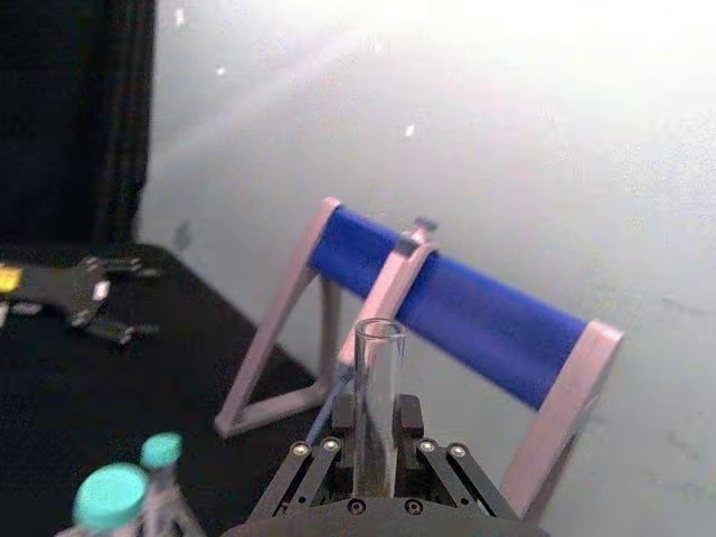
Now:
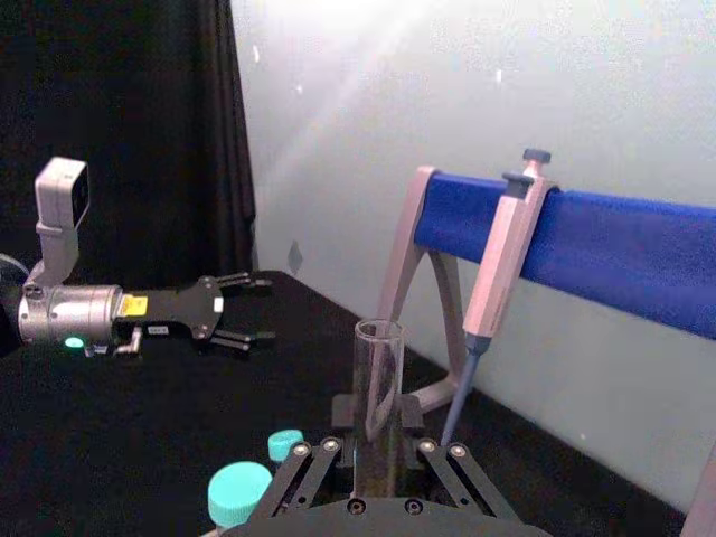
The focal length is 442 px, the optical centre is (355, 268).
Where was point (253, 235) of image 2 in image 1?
[139, 201]
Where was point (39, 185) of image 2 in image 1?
out of view
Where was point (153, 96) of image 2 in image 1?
[46, 24]
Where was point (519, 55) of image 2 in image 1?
[430, 118]
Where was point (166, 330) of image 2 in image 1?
[36, 309]
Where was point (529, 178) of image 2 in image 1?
[416, 242]
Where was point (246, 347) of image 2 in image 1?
[126, 339]
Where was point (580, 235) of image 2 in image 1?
[446, 297]
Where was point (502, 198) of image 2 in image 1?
[392, 254]
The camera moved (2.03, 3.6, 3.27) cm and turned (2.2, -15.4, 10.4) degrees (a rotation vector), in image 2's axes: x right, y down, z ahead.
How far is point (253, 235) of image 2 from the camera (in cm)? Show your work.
Same point in image 1: (139, 201)
Lens distortion: small
Without the rotation = (139, 201) rotated by (-2.2, 15.4, -10.4) degrees = (266, 250)
Shift in y = 250 - 235 = 15 px
Pixels from centre = 250 - 268 = -18 px
Depth = (focal length * move down - pixels from centre * move ahead) / shift = (442 * 3.6 - (-18) * 3.27) / 15 = (1591.2 - (-58.86)) / 15 = 1650.06 / 15 = 110.0 cm
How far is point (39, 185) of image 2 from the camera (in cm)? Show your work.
Same point in image 1: out of view, so can't triangulate
Depth by eye: about 31.4 cm
